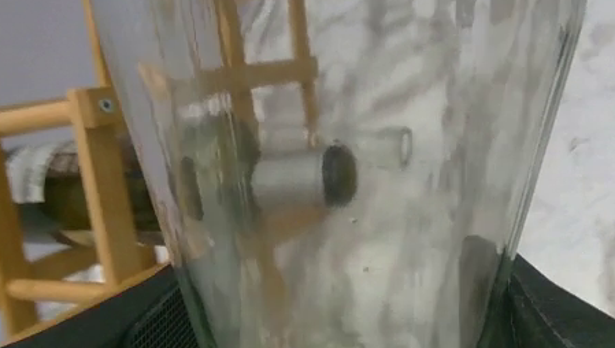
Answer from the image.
[INFO] viewer distance to pixel x=51, y=18: 24.7 inches
[INFO] depth of pixel x=66, y=210: 15.5 inches
[INFO] viewer distance to pixel x=566, y=104: 17.5 inches
